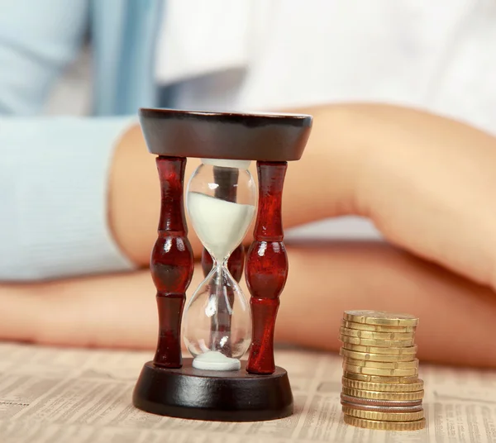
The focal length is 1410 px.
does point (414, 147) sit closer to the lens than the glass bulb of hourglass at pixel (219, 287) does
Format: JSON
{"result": false}
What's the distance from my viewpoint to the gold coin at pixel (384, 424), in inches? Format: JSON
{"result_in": 16.9}
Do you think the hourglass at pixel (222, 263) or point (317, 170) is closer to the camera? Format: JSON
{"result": "hourglass at pixel (222, 263)"}
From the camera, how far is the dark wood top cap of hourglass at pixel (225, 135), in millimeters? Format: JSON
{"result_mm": 418}
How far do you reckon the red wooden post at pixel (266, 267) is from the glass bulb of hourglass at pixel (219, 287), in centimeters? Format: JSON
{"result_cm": 2.1}
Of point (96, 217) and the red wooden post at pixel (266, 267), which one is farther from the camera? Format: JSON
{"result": "point (96, 217)"}
